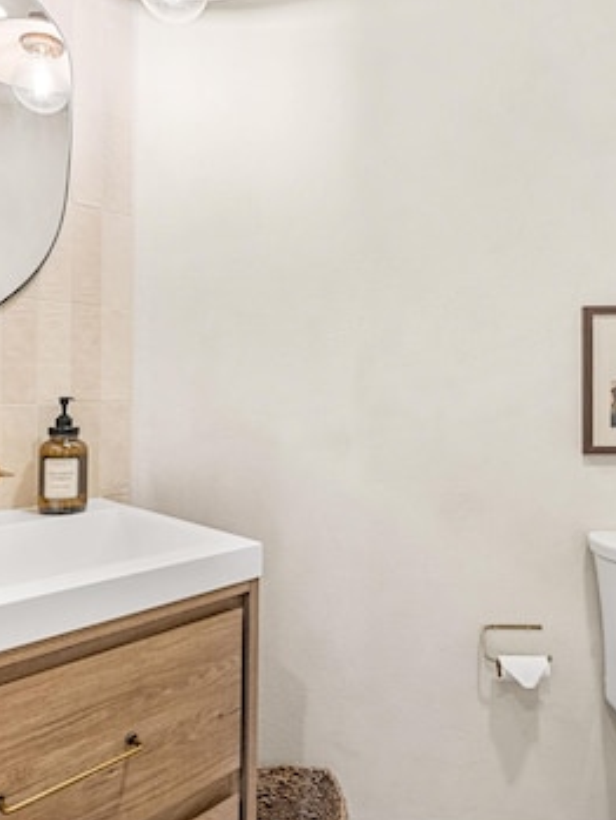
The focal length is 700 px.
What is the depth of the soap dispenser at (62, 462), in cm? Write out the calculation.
Edges: (63, 396), (62, 515)
Physical size ≈ 23.9 cm
Apparent size = √((63 − 62)² + (515 − 396)²) = 119 px
Depth = focal length × physical size / apparent size = 700 × 23.9 / 119 = 140.6 cm
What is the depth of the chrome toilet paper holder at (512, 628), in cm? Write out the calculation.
Edges: (479, 655), (552, 655)
Physical size ≈ 17.2 cm
Apparent size = 552 − 479 = 73 px
Depth = focal length × physical size / apparent size = 700 × 17.2 / 73 = 164.9 cm
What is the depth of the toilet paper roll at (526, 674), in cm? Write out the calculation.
Edges: (496, 668), (551, 669)
Physical size ≈ 12.3 cm
Apparent size = √((551 − 496)² + (669 − 668)²) = 55 px
Depth = focal length × physical size / apparent size = 700 × 12.3 / 55 = 156.5 cm
